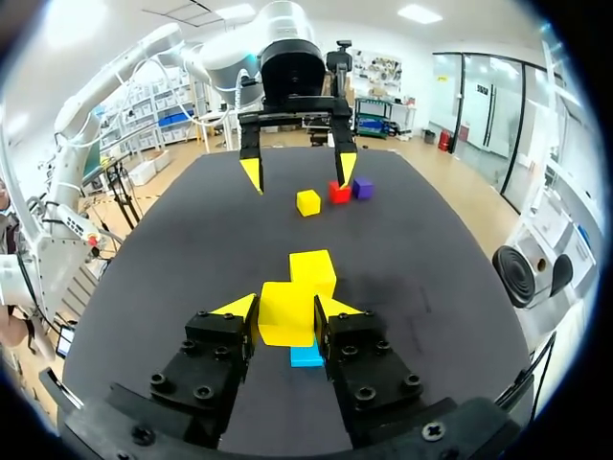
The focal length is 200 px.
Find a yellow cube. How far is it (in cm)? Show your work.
Position in the image: (307, 198)
Opposite edges: (308, 190), (308, 215)
Size in the image = 215 − 190 = 25 px
True size ≈ 4.2 cm
Distance from the camera = focal length × true size / size in the image = 200 × 4.2 / 25 = 33.6 cm
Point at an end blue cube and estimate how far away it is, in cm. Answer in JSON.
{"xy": [305, 356], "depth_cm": 14.2}
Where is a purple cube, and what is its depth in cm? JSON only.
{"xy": [362, 187], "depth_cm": 36.3}
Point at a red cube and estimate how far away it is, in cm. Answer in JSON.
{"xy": [339, 194], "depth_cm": 35.6}
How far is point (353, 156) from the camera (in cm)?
20.5
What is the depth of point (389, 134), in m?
3.685
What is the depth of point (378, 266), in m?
0.247
